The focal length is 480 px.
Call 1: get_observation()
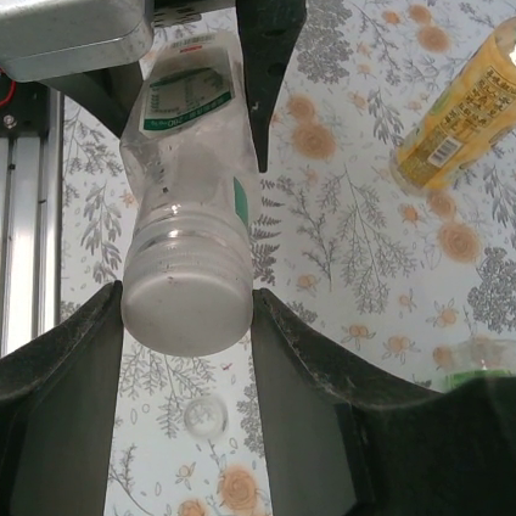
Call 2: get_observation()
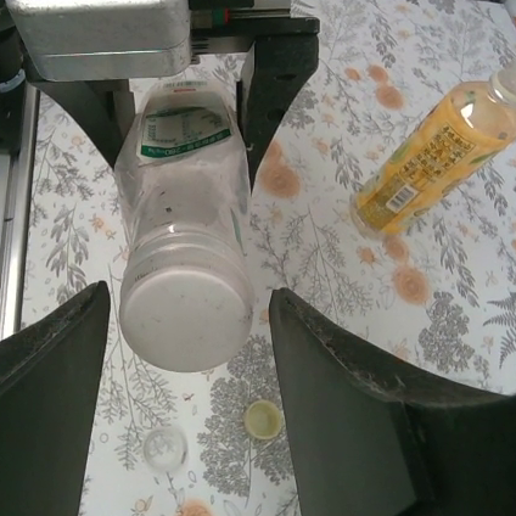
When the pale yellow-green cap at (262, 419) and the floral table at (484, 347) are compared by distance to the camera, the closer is the pale yellow-green cap.
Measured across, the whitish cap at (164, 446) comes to 4 cm.
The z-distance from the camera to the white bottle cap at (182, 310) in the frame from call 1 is 13 cm.
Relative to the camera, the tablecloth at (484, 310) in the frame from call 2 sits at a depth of 49 cm.
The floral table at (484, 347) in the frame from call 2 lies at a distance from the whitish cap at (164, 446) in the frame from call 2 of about 33 cm.
